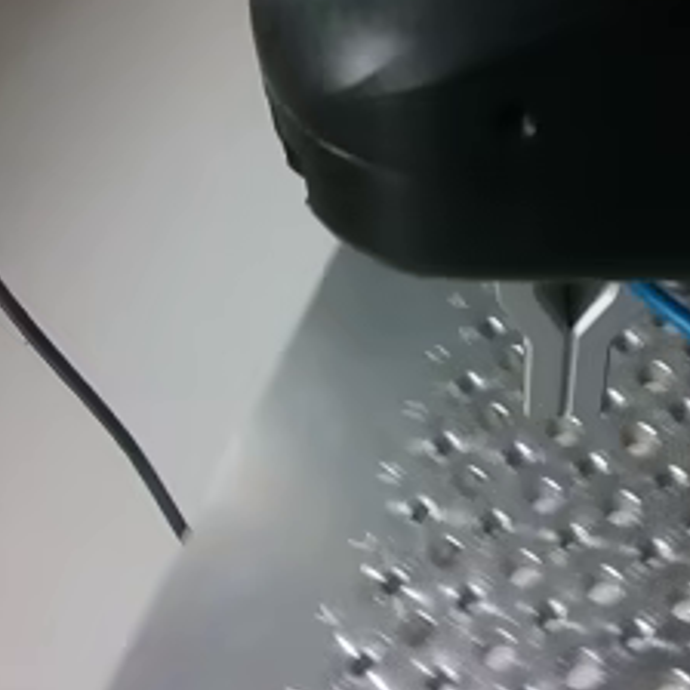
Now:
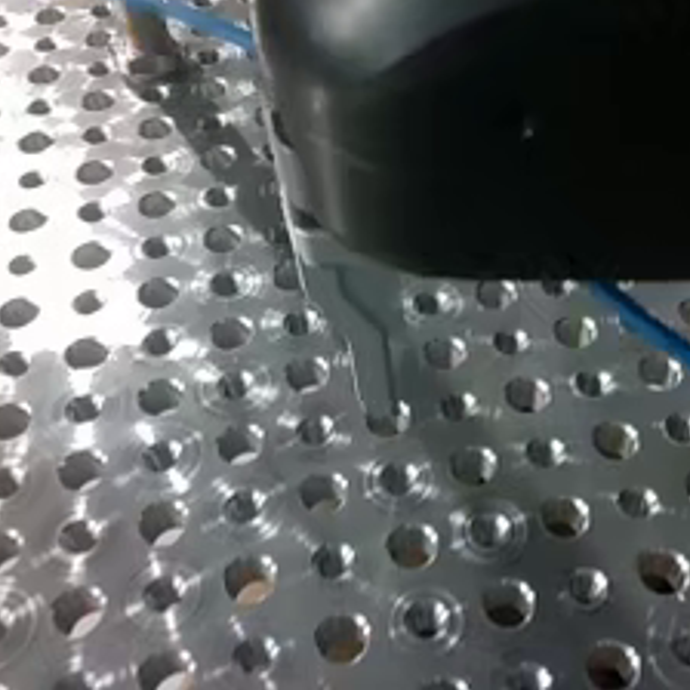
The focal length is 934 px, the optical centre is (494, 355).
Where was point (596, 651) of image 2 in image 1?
out of view
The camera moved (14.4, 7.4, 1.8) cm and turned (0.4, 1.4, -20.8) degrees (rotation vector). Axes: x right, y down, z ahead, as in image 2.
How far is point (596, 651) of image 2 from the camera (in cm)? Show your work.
Same point in image 1: out of view, so can't triangulate
Estimated depth ≈ 15.6 cm
